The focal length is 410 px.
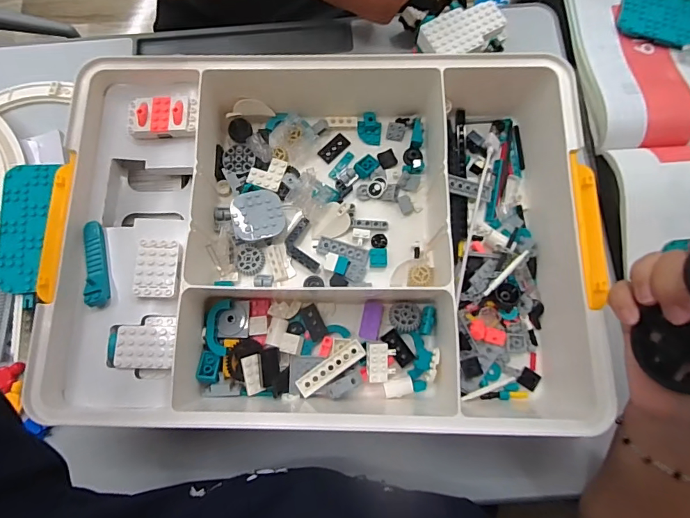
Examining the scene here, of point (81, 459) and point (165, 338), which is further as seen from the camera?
point (81, 459)

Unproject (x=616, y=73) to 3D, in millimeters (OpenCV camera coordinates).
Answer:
(273, -187, 430)

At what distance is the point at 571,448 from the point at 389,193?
10.92 inches

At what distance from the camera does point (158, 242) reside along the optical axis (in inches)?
12.84

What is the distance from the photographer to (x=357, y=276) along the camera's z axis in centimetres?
38.1

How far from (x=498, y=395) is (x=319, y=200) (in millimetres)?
235

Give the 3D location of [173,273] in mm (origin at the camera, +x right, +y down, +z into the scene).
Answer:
(-137, 11, 323)

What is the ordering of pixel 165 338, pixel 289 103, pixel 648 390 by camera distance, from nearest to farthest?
pixel 648 390 < pixel 165 338 < pixel 289 103

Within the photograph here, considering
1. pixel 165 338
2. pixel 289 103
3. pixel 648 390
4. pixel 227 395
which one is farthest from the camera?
pixel 289 103

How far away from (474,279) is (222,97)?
29.2 cm

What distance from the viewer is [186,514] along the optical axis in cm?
22.7

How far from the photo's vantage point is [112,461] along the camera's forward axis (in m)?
0.358

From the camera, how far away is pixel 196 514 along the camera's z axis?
229mm

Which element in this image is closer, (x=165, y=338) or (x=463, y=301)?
(x=165, y=338)

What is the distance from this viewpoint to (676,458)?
278 mm

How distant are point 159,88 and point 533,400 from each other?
0.439 metres

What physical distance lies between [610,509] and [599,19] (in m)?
0.467

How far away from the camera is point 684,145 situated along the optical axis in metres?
0.424

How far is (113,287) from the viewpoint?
324mm

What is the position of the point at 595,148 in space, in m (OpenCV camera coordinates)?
(0.250, -0.111, 0.426)

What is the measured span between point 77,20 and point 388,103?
1306 mm

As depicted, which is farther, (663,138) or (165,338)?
(663,138)

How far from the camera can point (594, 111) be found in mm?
427
